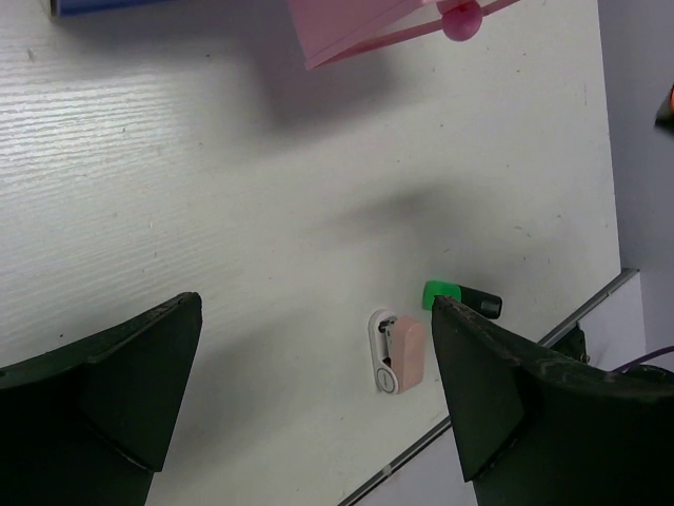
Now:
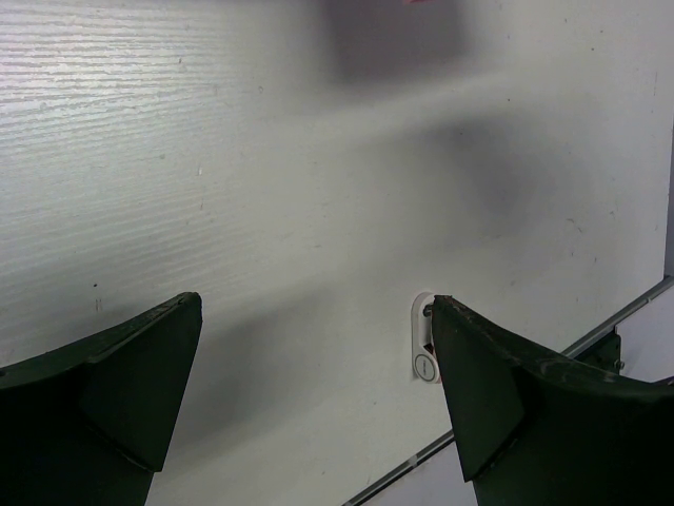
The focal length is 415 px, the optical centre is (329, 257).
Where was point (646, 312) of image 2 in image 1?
[607, 305]
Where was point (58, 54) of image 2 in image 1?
[12, 137]
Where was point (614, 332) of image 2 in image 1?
[577, 328]
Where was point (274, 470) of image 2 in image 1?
[248, 491]
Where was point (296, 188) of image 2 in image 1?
[243, 228]
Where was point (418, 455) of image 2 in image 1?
[392, 465]
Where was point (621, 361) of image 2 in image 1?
[587, 354]
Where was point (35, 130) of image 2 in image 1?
out of view
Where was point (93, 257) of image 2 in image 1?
[57, 311]
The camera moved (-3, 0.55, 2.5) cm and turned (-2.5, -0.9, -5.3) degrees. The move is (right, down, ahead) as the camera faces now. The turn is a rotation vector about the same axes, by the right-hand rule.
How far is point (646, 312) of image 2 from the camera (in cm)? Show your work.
Match in image 1: (607, 305)
Lens distortion: small
With the camera's turn undone = (607, 305) rotated by (2.5, 0.9, 5.3) degrees = (610, 313)
Shift in x = 610 - 646 = -36 px
Pixels from centre = 610 - 329 = 281 px
Depth = (focal length * move right - pixels from centre * move ahead) / shift = (415 * (-3) - 281 * 2.5) / (-36) = (-1245 - 702.5) / (-36) = -1947.5 / (-36) = 54.1 cm
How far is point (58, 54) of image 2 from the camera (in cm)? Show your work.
Match in image 1: (12, 137)
Lens distortion: small
With the camera's turn undone = (12, 137) rotated by (2.5, 0.9, 5.3) degrees = (31, 90)
Shift in y = 90 - 54 = 36 px
Pixels from centre = 90 - 257 = -167 px
Depth = (focal length * move down - pixels from centre * move ahead) / shift = (415 * 0.55 - (-167) * 2.5) / 36 = (228.25 - (-417.5)) / 36 = 645.75 / 36 = 17.9 cm
